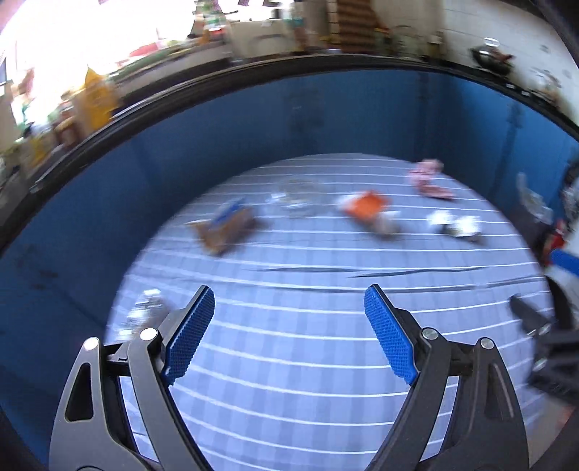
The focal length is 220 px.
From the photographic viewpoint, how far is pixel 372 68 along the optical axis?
20.56 inches

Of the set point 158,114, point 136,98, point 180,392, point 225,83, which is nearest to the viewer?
point 180,392

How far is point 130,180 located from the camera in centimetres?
33.4

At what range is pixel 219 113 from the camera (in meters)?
0.376

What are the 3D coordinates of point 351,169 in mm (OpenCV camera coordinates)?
(104, -106, 354)

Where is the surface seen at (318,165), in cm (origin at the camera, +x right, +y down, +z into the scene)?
(5.1, -11.6, 37.3)

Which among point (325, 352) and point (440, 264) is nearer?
point (325, 352)

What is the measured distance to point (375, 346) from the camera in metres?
0.164

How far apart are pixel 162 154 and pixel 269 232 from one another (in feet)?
0.879

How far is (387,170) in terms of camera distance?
34.1 cm

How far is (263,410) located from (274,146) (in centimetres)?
49.4

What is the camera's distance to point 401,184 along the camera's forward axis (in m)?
0.310

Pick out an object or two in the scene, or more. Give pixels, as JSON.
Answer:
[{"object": "crumpled shiny clear wrapper", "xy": [299, 196]}]

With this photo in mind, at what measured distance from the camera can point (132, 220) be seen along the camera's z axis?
37.3 cm

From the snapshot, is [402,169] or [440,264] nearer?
[440,264]

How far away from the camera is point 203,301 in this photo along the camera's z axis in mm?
96

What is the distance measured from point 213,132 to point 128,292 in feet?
1.065

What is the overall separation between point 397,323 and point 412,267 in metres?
0.162
